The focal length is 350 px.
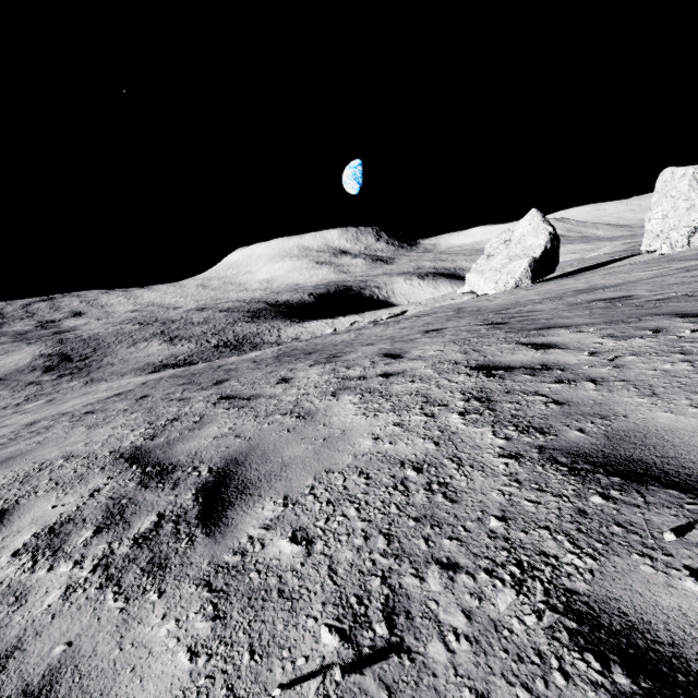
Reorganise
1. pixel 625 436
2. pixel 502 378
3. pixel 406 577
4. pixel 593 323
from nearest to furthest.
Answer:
pixel 406 577
pixel 625 436
pixel 502 378
pixel 593 323

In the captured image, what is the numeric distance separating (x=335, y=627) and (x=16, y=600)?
1764 millimetres

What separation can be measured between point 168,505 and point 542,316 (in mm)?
7500

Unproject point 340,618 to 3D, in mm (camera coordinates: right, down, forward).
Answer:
(-31, 1021, 1320)

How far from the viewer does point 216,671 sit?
1217 mm

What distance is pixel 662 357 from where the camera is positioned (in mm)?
3367

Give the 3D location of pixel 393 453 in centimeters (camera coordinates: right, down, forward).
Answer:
(32, 75, 251)

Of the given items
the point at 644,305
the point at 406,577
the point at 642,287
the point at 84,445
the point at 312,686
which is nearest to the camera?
the point at 312,686

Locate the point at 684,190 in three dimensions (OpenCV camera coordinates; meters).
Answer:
(22.54, -10.66, 23.45)

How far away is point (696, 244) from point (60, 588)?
3313 centimetres

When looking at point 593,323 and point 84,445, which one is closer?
point 84,445

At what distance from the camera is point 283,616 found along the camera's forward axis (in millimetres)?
1375

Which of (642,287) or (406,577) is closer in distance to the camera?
(406,577)

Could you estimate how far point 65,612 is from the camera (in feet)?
5.40

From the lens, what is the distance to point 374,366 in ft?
18.1

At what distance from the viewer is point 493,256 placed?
1117 inches

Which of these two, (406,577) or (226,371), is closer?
(406,577)

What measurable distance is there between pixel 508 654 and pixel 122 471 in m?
3.41

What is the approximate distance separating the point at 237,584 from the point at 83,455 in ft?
11.8

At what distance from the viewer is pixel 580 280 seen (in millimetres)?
14891

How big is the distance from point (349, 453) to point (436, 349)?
10.9ft

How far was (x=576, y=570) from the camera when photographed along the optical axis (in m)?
1.34

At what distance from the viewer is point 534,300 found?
40.4 feet
